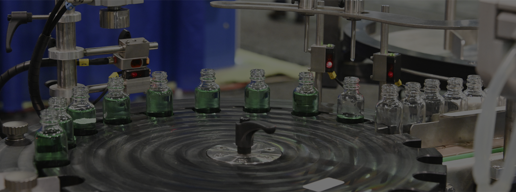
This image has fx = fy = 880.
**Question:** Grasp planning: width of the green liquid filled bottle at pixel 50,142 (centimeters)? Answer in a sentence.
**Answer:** The green liquid filled bottle at pixel 50,142 has a width of 4.1 cm.

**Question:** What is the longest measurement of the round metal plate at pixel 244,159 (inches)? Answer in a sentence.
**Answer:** The longest measurement of the round metal plate at pixel 244,159 is around 3.9 in.

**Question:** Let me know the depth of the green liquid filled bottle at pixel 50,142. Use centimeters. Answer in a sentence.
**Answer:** The camera sees the green liquid filled bottle at pixel 50,142 at a depth of 111.4 cm.

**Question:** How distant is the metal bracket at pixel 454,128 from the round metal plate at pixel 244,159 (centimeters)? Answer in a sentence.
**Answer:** The distance separating the round metal plate at pixel 244,159 and the metal bracket at pixel 454,128 is roughly 34.9 cm.

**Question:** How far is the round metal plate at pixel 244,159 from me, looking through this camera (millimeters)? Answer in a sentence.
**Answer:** The distance from the camera to the round metal plate at pixel 244,159 is 1154 mm.

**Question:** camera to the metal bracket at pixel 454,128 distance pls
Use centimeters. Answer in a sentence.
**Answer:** The estimated depth of the metal bracket at pixel 454,128 from the camera is 130.9 cm.

